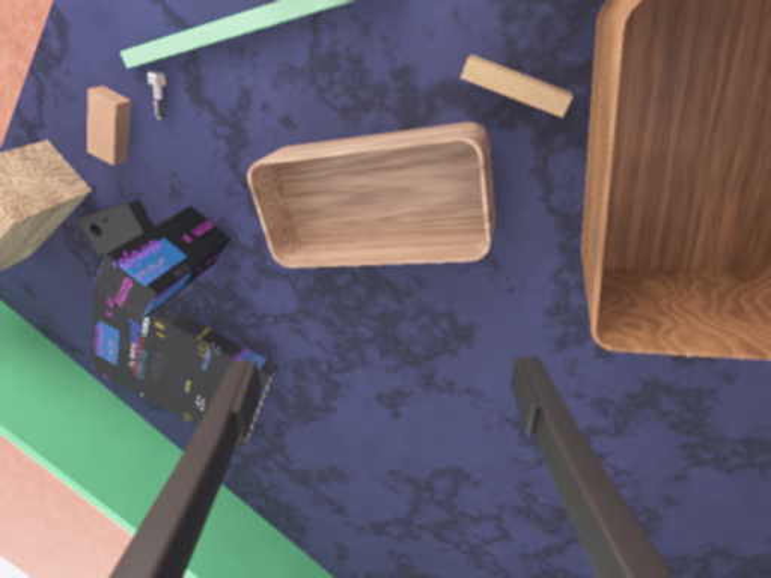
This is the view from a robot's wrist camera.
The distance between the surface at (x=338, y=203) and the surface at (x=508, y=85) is 16.1 cm.
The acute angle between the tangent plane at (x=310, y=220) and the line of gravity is 90°.
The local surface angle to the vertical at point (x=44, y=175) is 0°.
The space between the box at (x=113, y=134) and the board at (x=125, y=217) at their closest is 3.6 cm.
